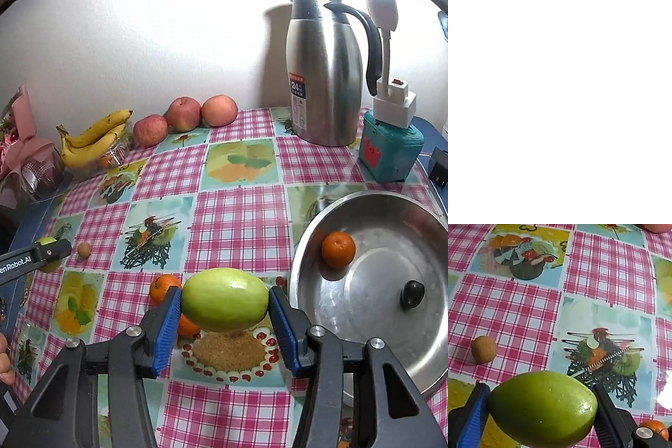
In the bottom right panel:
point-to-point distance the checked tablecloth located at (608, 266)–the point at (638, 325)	0.091 meters.
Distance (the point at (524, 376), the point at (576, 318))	0.168 meters.
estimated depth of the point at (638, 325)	0.268 meters.
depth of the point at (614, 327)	0.261 meters.
